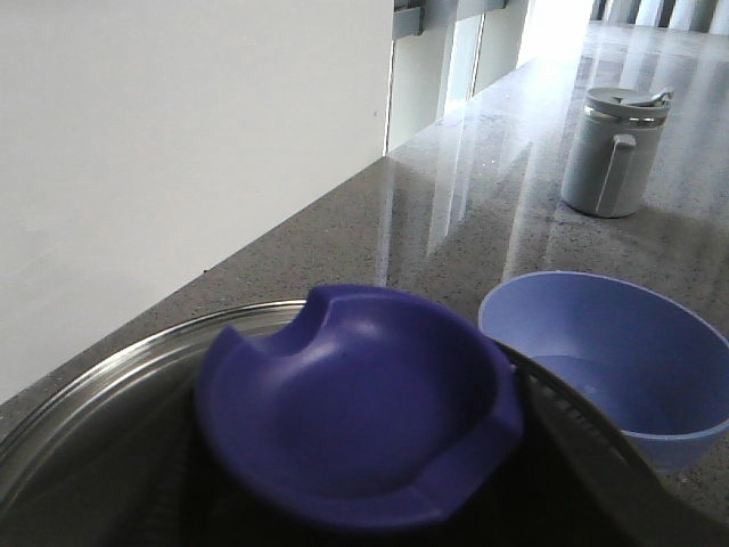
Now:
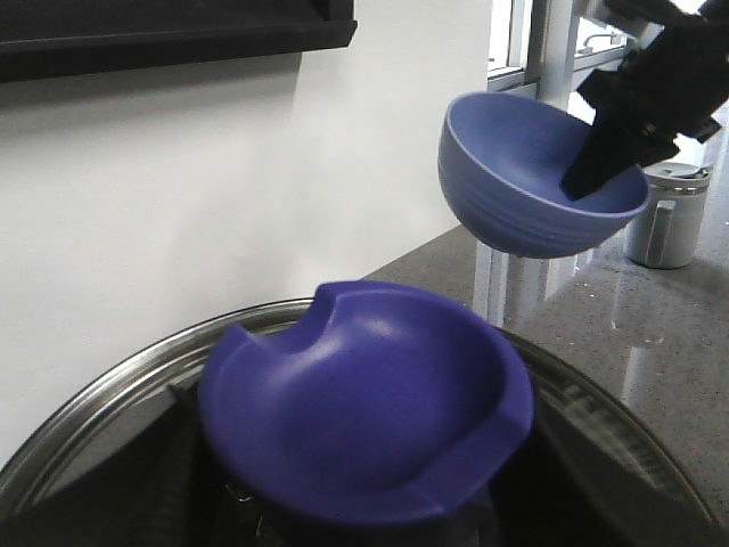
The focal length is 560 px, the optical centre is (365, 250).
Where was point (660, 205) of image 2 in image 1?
[619, 140]
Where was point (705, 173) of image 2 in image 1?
[664, 101]
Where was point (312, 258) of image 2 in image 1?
[166, 224]
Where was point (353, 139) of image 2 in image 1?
[221, 35]
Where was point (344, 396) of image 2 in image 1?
moved
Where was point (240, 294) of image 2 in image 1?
[38, 294]
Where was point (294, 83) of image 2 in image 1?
out of view
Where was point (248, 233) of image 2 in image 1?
[42, 188]
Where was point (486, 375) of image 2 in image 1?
on the gripper
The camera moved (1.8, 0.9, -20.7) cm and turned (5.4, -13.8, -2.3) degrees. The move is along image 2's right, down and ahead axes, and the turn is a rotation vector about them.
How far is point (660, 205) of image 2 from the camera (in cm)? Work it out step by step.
In image 1: (619, 140)
Lens distortion: small
Without the rotation = (619, 140) rotated by (-5.4, 13.8, 2.3) degrees = (804, 196)
Disparity in x = 804 - 660 = 144 px
Pixels from centre = 804 - 365 = 439 px
Depth = (focal length · move right - pixels from centre · move ahead) / disparity = (560 · 1.8 - 439 · (-20.7)) / 144 = (1008 - (-9087.3)) / 144 = 10095.3 / 144 = 70.1 cm
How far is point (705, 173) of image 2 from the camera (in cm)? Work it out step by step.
In image 1: (664, 101)
Lens distortion: small
Without the rotation = (664, 101) rotated by (-5.4, 13.8, 2.3) degrees = (864, 152)
Disparity in x = 864 - 705 = 159 px
Pixels from centre = 864 - 365 = 499 px
Depth = (focal length · move right - pixels from centre · move ahead) / disparity = (560 · 1.8 - 499 · (-20.7)) / 159 = (1008 - (-10329.3)) / 159 = 11337.3 / 159 = 71.3 cm
